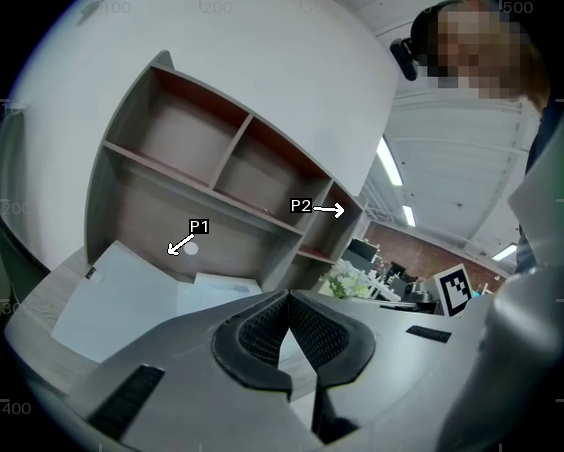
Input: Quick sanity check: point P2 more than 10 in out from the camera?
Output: yes
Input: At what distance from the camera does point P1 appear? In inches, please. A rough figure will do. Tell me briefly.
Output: Point P1 sits about 15 in away.
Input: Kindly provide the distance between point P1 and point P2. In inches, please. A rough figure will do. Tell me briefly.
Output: That's roughly 30 in.
